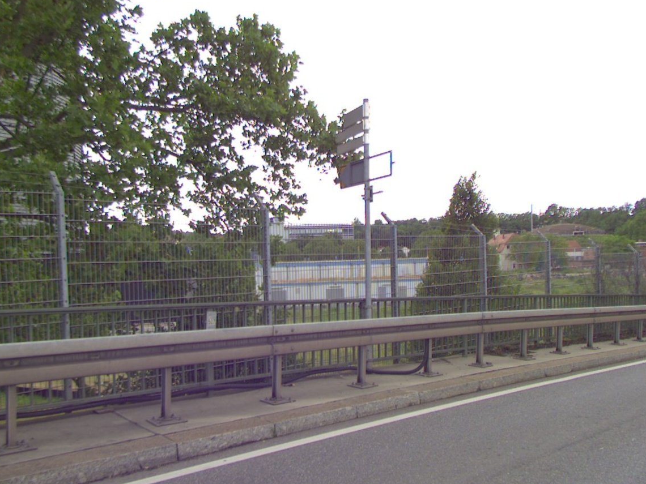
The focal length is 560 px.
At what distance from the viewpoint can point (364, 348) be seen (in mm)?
6924

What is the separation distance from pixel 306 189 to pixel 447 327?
3912mm

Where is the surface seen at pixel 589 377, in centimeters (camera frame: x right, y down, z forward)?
(397, 196, 853)

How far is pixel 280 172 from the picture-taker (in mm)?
11124

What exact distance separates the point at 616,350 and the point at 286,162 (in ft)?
24.7

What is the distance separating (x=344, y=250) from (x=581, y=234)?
26.4 ft

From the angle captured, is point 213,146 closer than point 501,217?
Yes

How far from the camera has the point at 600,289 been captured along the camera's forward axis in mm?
13821

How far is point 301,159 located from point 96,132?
4.31m

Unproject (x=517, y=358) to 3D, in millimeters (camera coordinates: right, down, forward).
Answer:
(3164, 1830, 9288)

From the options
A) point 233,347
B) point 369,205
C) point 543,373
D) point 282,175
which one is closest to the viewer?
point 233,347

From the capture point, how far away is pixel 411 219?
30.1 feet

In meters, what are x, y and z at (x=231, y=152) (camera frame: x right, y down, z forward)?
(-1.62, -1.52, 9.94)

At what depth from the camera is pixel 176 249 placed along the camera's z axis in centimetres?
925

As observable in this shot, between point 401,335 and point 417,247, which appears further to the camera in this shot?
point 417,247

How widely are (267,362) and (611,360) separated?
6302mm

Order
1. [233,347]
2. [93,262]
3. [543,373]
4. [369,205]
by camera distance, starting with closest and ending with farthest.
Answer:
1. [233,347]
2. [93,262]
3. [369,205]
4. [543,373]

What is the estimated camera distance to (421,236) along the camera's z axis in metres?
9.22

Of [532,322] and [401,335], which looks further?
[532,322]

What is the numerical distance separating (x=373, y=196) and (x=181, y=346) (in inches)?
145

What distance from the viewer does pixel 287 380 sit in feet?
93.4

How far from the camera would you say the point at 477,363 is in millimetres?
8539

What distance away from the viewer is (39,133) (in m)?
7.27
